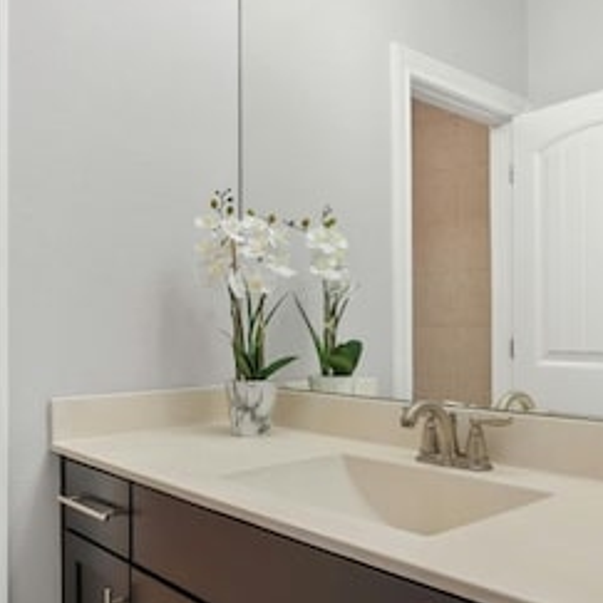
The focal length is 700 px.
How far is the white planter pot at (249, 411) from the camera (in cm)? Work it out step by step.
Edge pixels: (251, 379), (251, 435)
Physical size ≈ 13.2 cm
Size in pixels = 435 - 379 = 56 px
Depth = focal length · physical size / size in pixels = 700 · 13.2 / 56 = 165.0 cm
